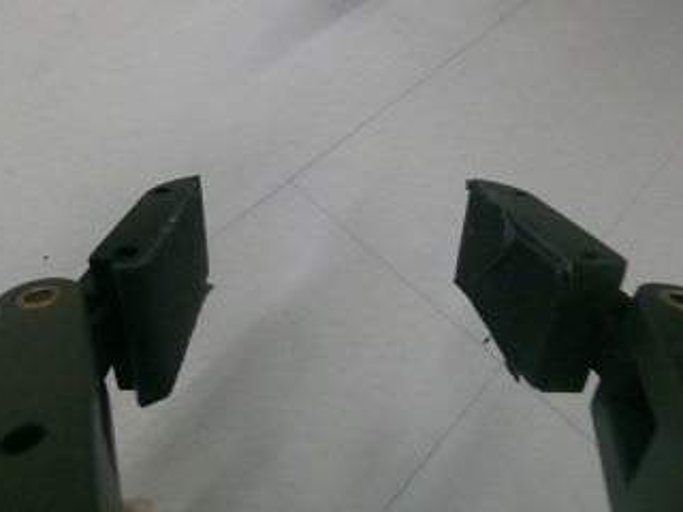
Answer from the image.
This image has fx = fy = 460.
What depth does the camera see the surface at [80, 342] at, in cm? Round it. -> about 6 centimeters
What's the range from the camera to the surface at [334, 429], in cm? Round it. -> about 12 centimeters
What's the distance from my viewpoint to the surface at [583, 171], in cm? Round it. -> about 18 centimeters
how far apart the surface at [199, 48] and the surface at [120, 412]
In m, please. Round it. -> about 0.15 meters
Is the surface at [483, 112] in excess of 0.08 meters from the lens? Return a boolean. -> true
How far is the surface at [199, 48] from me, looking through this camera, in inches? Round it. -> about 8 inches
